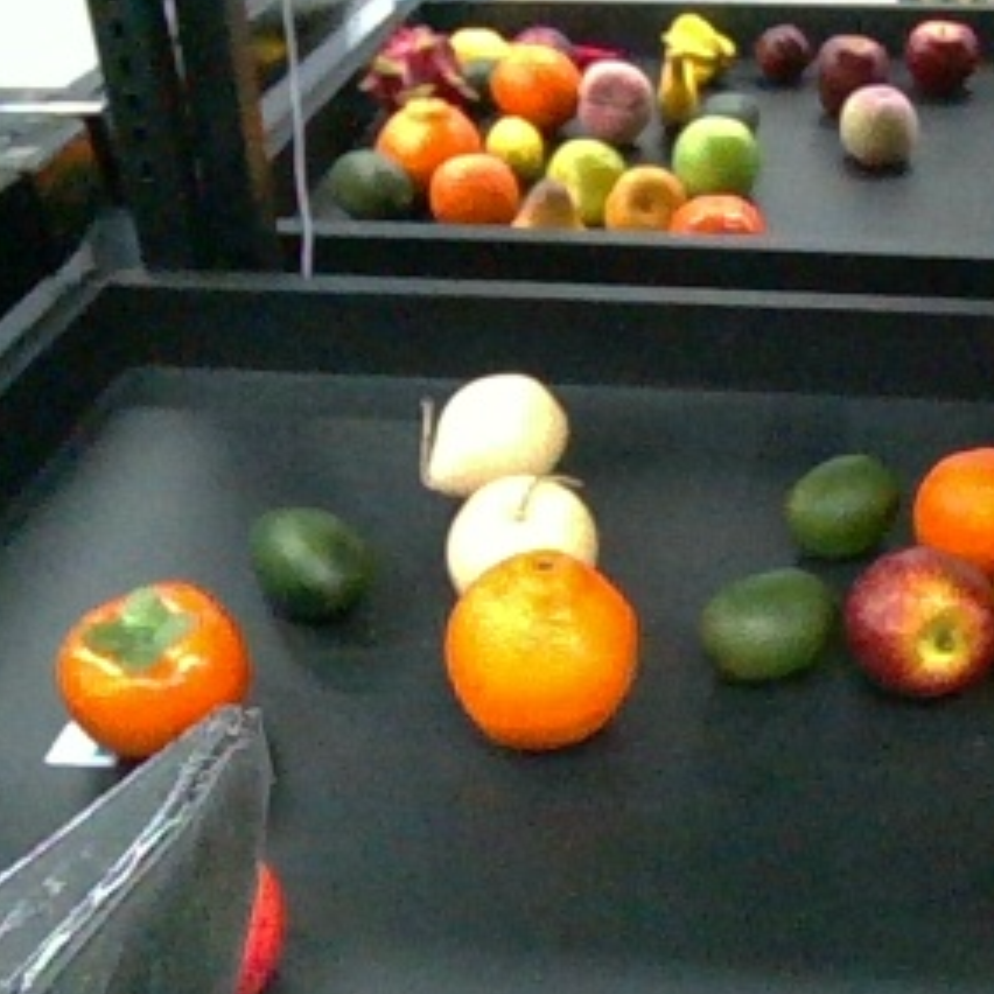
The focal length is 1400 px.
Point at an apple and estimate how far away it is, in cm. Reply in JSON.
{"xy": [925, 607], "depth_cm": 73.9}
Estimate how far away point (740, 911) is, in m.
0.64
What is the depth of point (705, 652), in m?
0.80
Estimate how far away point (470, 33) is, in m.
1.69
